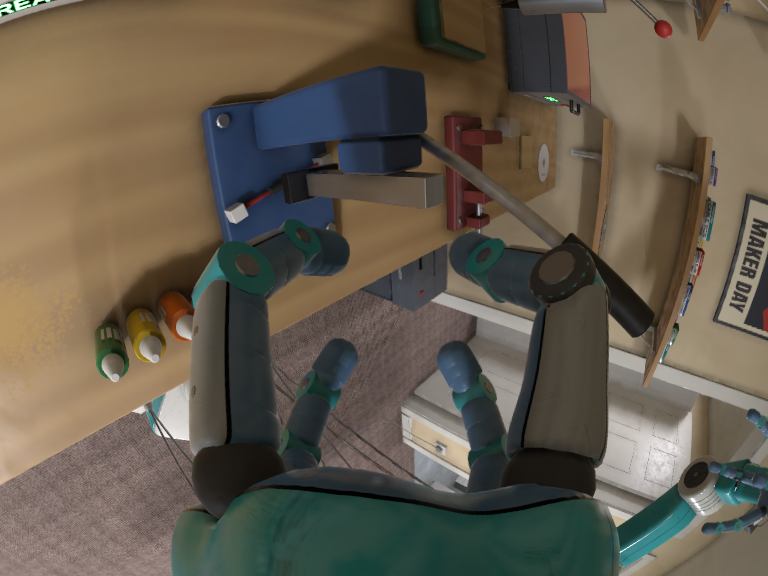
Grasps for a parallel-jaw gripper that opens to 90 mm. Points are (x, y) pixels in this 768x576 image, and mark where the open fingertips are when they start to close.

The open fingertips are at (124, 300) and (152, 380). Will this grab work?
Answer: Yes

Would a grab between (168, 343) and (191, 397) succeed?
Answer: No

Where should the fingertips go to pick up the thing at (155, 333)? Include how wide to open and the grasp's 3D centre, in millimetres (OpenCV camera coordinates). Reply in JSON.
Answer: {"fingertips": [[133, 307], [160, 368]], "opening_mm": 55, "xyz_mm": [-178, 38, 205]}

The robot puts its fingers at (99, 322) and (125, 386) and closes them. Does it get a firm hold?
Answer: Yes

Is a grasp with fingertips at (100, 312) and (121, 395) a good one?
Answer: Yes

